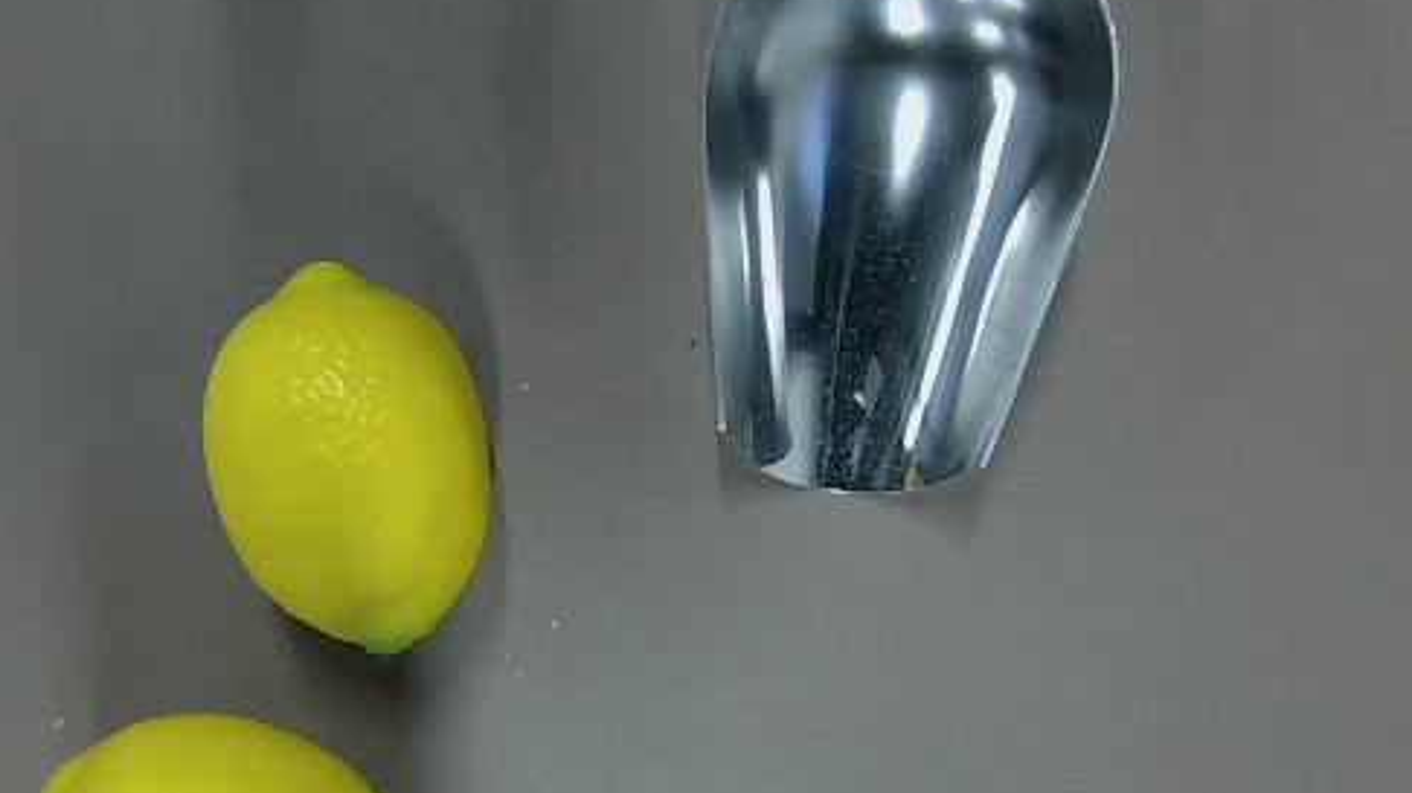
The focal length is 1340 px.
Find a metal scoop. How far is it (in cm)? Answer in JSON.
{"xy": [910, 178], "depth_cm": 32.7}
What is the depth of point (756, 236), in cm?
33.5
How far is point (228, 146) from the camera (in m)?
0.355
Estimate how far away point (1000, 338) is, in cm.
33.7
